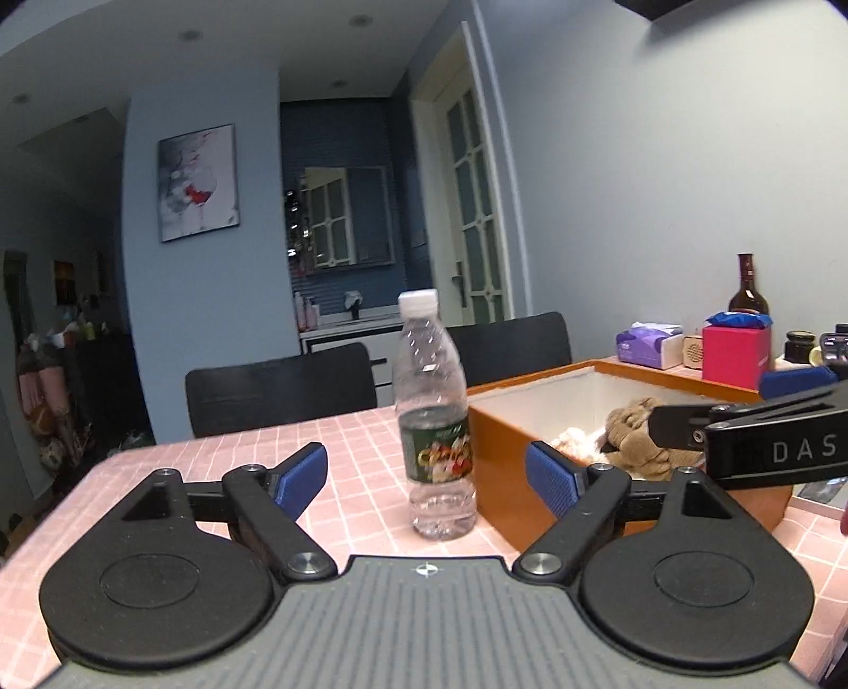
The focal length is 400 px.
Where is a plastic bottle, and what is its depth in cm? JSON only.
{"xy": [428, 381], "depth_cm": 31.8}
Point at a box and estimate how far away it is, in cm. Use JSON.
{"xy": [737, 355], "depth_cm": 52.1}
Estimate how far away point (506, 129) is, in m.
1.307
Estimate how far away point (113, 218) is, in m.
3.136
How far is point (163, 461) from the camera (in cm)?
57.8
